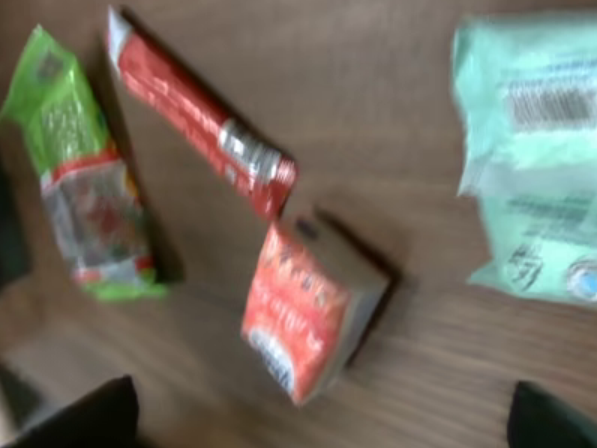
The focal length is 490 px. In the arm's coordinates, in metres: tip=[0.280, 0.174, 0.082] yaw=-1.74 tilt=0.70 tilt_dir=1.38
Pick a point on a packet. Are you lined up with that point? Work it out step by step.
Packet: at (89, 189)
Where the gripper would land, going straight down: (503, 245)
Offset right in the picture ≈ -0.258 m
Offset up in the picture ≈ -0.035 m (as if seen from straight overhead; perspective puts the point's pixel above the landing spot)
Picture right, in the arm's axes = (cos(yaw), sin(yaw)) = (cos(-1.74), sin(-1.74)) = (-0.168, -0.986)
Picture up, in the arm's axes = (-sin(yaw), cos(yaw)) = (0.986, -0.168)
Move = offset right × picture right + offset up × picture up = -0.258 × (-0.168, -0.986) + (-0.035) × (0.986, -0.168) = (0.009, 0.260) m
New position = tip + move = (0.280, 0.174) + (0.009, 0.260) = (0.289, 0.434) m
Length of the move = √(0.009² + 0.260²) = 0.260 m
Lined up (within 0.02 m)? 0.260 ≥ 0.02, so no
